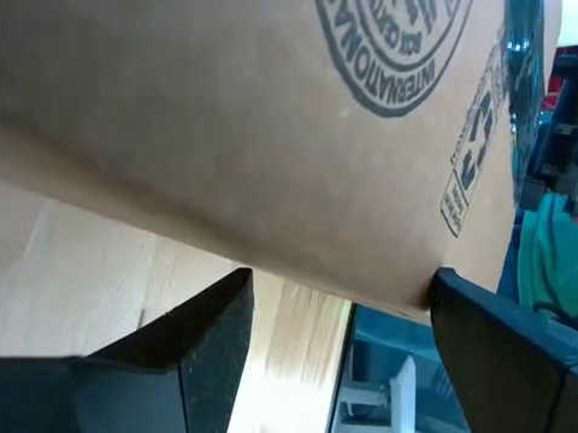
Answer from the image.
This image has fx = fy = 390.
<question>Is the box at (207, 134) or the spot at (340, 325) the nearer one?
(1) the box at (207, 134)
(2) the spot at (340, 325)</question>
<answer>1</answer>
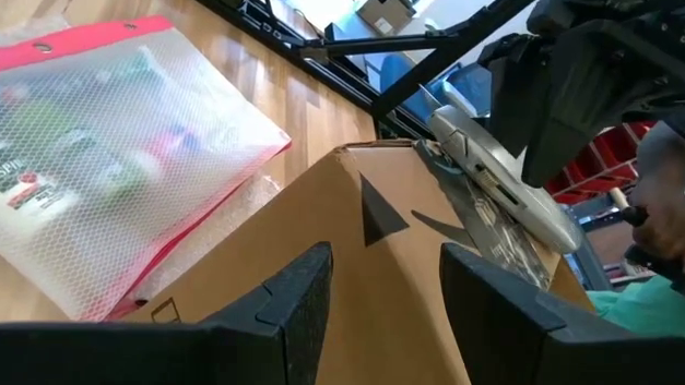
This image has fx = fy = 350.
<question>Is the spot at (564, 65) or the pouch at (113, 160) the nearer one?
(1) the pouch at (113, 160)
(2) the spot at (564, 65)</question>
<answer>2</answer>
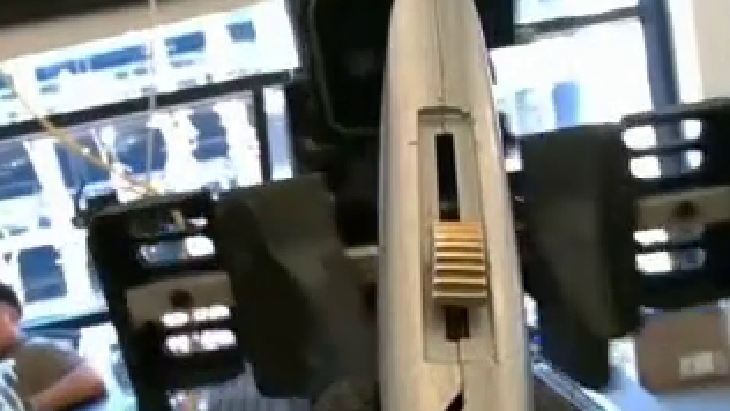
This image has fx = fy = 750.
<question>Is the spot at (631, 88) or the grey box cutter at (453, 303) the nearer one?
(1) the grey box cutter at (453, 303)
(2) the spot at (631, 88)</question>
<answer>1</answer>
